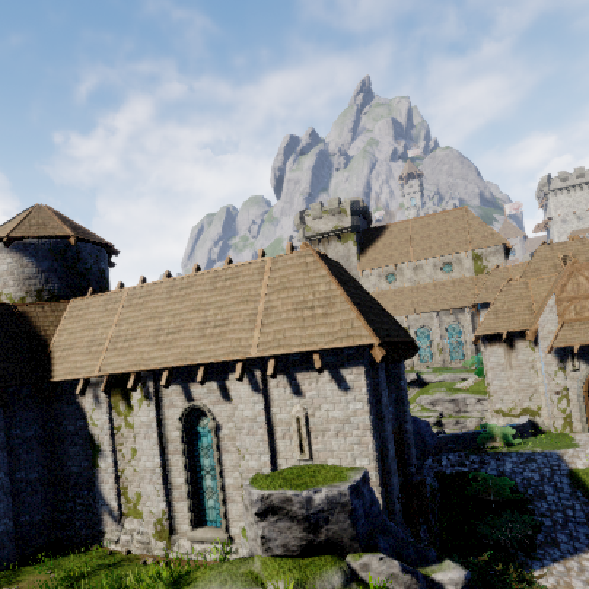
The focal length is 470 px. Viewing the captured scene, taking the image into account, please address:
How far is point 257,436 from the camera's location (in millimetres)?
13207

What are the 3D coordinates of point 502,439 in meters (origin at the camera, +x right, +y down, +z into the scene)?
(10.70, 7.69, 24.55)

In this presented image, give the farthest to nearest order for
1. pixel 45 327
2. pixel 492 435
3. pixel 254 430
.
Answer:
pixel 492 435 > pixel 45 327 > pixel 254 430

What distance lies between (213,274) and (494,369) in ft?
72.4

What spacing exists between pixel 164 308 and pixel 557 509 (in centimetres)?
1692

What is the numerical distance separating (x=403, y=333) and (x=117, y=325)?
10.4 meters

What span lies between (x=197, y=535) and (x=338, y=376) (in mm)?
6804

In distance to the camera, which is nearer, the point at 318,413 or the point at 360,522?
the point at 360,522

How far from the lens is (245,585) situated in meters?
8.70

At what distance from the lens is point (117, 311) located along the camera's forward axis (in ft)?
55.2

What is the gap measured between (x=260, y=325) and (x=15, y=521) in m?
10.8

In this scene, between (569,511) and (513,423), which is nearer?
(569,511)

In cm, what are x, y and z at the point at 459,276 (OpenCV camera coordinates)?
(1737, -155, 5204)

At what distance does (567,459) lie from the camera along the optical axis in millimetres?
21539

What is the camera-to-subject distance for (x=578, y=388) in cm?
2631

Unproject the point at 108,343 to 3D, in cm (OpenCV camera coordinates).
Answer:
(-660, 178, 1585)

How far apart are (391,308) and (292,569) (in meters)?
43.7

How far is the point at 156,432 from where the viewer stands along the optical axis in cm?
1444

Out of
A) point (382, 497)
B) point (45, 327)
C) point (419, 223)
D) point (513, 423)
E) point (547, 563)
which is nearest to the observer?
point (382, 497)

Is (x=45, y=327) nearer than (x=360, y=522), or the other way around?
(x=360, y=522)

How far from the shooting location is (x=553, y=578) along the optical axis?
14.3 m

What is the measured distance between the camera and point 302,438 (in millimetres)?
12869

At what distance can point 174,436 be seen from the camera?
47.4 feet
